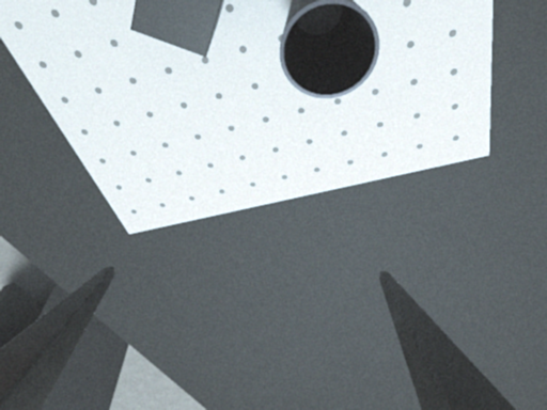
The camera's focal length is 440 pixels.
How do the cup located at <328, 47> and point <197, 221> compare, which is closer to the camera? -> cup located at <328, 47>
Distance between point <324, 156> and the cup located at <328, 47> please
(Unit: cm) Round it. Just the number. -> 14
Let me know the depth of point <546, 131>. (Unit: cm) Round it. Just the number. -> 48
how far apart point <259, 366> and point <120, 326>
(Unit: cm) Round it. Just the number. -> 24
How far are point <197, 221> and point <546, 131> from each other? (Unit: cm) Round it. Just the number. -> 41
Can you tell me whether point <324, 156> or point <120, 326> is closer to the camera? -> point <324, 156>
